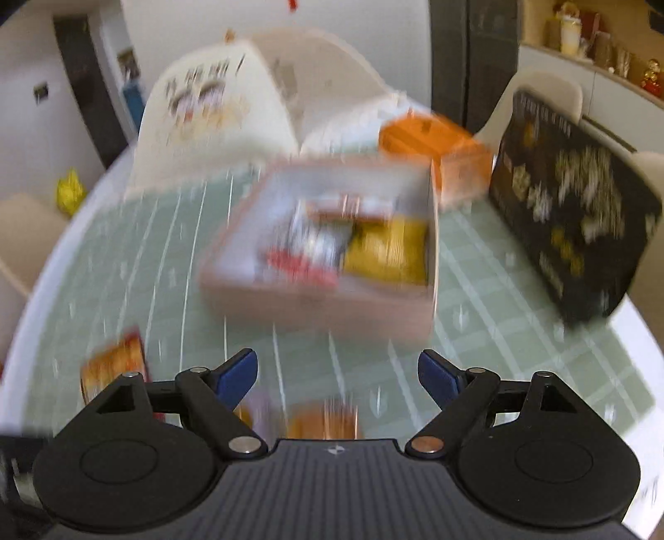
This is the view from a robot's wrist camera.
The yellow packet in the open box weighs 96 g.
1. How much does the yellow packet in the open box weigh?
96 g
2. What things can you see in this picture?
A table, a checked cloth, an open box, packets, chairs and a black gripper
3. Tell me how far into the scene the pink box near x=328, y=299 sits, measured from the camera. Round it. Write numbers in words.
nine inches
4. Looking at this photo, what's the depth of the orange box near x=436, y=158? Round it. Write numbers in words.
thirteen inches
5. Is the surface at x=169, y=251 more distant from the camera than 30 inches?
no
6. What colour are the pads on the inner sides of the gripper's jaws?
Dark blue
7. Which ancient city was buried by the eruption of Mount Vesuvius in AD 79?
Pompeii
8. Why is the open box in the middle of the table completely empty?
It isn't empty; it has several packets inside.
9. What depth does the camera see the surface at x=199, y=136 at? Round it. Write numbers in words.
eighteen inches
